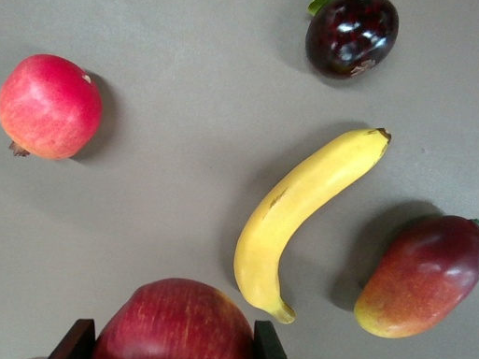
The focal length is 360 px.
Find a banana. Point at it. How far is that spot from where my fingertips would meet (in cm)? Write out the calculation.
Where the fingertips would meet: pixel (173, 346), depth ≈ 16.4 cm
Banana: pixel (345, 158), depth ≈ 27.8 cm
Ahead = object depth - fingertip depth = 27.8 - 16.4 = 11.4 cm
Right of the fingertips ≈ 12.6 cm
Down from the fingertips ≈ -10.2 cm
Distance = sqrt(ahead^2 + right^2 + down^2) = sqrt(11.4^2 + 12.6^2 + (-10.2)^2) = 19.8 cm
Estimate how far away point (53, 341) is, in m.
0.40
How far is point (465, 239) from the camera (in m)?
0.27
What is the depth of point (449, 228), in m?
0.28
